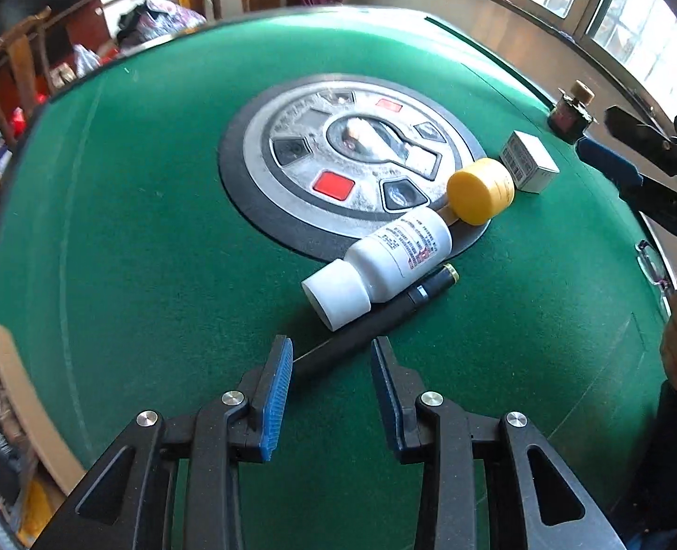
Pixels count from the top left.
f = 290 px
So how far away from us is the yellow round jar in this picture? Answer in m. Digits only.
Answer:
0.164
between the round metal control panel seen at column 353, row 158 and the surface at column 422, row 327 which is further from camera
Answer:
round metal control panel seen at column 353, row 158
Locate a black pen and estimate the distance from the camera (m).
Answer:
column 371, row 327, 0.138 metres
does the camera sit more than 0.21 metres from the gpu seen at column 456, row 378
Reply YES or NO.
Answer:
gpu not found
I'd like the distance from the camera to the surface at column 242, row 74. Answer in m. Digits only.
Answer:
0.240
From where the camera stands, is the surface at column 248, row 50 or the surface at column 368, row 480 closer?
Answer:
surface at column 368, row 480
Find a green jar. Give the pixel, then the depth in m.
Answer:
not in the image
